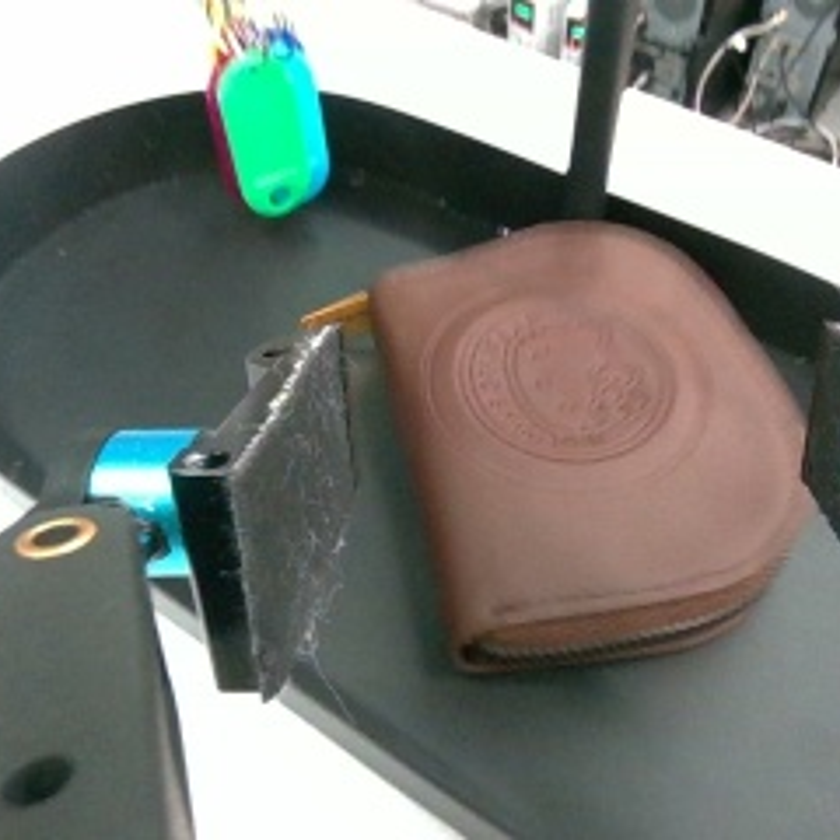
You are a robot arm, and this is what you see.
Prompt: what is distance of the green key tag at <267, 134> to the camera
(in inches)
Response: Approximately 8.3 inches.

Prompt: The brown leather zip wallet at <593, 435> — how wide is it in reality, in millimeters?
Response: Approximately 84 millimeters.

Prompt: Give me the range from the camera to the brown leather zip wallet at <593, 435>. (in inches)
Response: Approximately 6.3 inches.

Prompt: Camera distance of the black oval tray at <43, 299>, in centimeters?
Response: Approximately 21.7 centimeters.

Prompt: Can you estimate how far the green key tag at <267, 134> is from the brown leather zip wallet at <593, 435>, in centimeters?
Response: Approximately 13.0 centimeters.

